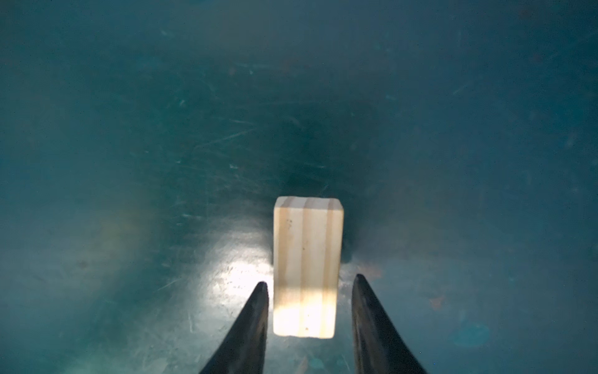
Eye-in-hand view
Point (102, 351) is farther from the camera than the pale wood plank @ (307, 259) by 3 cm.
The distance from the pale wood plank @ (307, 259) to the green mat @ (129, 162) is 9 cm.
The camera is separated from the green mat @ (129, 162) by 10 cm.
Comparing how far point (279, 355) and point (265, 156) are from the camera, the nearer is point (265, 156).
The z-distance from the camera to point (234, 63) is 9 cm.
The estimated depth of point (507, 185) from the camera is 10 cm.
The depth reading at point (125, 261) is 11 cm.
